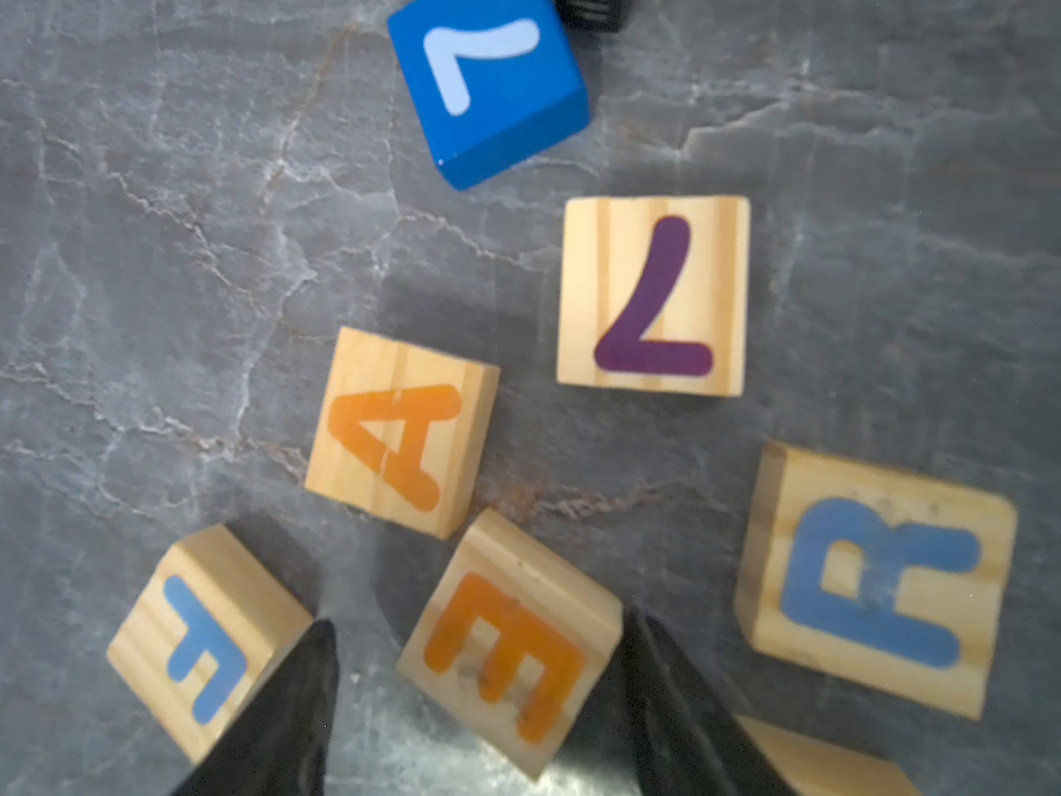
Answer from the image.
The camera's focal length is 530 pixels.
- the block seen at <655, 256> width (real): 3 centimetres
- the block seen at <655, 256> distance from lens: 9 centimetres
